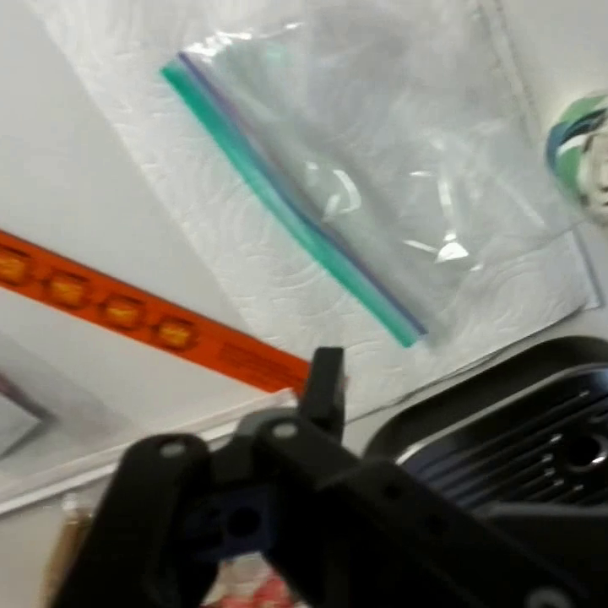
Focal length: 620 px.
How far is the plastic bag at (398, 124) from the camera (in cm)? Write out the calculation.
Actual size ≈ 12.8 cm
Endpoints: (278, 218), (486, 57)
Size in pixels = √((486 − 278)² + (218 − 57)²) = 263 px
Depth = focal length × actual size / size in pixels = 620 × 12.8 / 263 = 30.2 cm
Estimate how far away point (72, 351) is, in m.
0.32
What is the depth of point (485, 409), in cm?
34.8
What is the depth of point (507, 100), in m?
0.31
